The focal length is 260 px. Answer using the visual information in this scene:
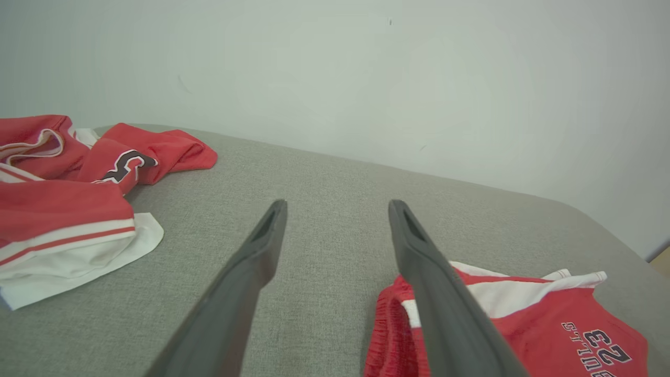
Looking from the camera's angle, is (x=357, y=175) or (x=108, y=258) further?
(x=357, y=175)

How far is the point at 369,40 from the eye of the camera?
1.715 ft

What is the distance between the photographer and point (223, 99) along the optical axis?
563 millimetres

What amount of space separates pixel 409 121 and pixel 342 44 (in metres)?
0.24

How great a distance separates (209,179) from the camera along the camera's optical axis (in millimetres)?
315

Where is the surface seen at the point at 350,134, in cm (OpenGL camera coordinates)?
(3.8, 11.6, -62.7)

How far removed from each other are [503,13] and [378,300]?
629 millimetres

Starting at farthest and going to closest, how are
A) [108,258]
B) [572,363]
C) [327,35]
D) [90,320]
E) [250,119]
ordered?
[250,119] > [327,35] > [572,363] > [108,258] > [90,320]

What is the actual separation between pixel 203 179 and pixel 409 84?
0.47 meters

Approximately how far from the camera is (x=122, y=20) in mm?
473

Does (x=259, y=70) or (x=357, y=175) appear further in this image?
(x=259, y=70)

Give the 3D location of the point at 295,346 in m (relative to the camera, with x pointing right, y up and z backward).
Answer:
(-0.029, -0.122, -0.187)

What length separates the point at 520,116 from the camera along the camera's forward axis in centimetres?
63.7

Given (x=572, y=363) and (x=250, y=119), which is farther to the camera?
(x=250, y=119)

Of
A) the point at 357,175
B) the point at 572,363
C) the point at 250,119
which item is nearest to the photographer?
the point at 572,363

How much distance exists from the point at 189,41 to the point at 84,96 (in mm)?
282

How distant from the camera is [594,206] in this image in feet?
2.68

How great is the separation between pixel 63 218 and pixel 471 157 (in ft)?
2.52

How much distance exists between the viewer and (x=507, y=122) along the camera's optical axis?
643mm

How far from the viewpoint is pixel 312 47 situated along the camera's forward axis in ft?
1.71

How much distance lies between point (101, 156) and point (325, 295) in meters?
0.26

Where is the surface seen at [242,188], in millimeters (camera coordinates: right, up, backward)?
(-114, -8, -312)

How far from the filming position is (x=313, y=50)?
1.724 ft
